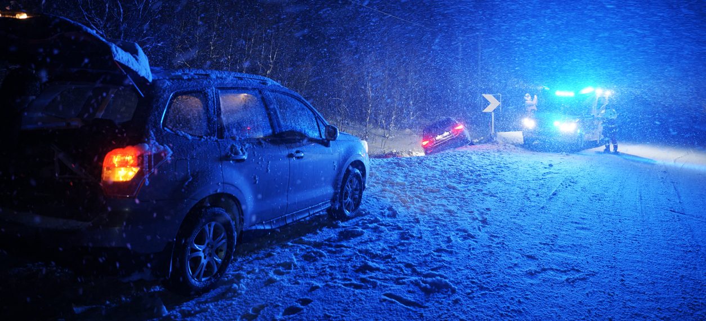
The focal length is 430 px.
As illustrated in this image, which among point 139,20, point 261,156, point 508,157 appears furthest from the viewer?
point 139,20

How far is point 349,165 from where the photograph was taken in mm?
5820

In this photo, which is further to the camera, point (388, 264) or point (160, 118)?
point (388, 264)

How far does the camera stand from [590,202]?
25.1ft

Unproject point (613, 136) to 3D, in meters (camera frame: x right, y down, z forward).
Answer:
(10.66, -1.00, 17.61)

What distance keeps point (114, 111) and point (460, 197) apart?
585 centimetres

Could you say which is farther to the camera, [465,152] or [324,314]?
[465,152]

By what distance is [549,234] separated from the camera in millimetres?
5547

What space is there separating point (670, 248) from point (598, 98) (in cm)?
1468

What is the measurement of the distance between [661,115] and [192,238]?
49.3 metres

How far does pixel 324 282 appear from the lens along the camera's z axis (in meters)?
3.80

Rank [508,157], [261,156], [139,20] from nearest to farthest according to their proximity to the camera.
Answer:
[261,156], [508,157], [139,20]

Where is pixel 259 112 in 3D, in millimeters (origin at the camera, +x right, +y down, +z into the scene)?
(-935, -483, 4316)

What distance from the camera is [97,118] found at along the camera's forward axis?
3086 mm

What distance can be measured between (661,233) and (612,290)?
2622mm

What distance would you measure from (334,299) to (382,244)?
155 centimetres

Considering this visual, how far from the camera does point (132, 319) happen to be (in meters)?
3.02

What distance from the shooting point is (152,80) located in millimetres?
3320

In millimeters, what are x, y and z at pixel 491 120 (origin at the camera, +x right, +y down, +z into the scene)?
(6589, -1911, 20422)

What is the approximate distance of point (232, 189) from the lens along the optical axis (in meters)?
3.65

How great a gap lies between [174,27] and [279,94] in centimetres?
2096

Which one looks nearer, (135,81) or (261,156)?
(135,81)

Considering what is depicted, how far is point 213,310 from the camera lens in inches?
127
